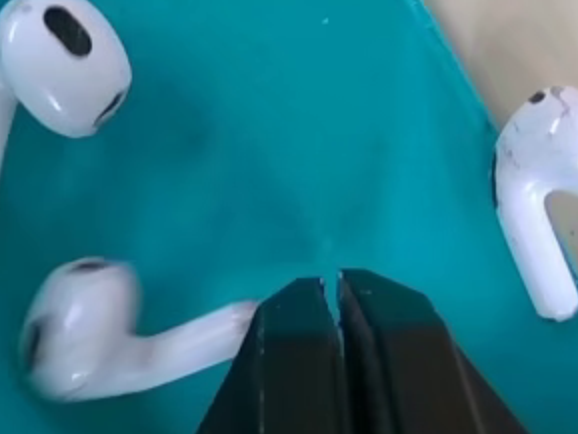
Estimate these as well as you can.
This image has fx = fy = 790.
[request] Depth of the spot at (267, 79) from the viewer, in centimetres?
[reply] ~12.9 centimetres
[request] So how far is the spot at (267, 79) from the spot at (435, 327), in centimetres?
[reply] ~6.3 centimetres
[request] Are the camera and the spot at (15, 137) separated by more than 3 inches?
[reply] yep
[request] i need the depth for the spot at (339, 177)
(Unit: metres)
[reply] ~0.132 metres
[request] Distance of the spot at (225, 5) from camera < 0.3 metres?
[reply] yep
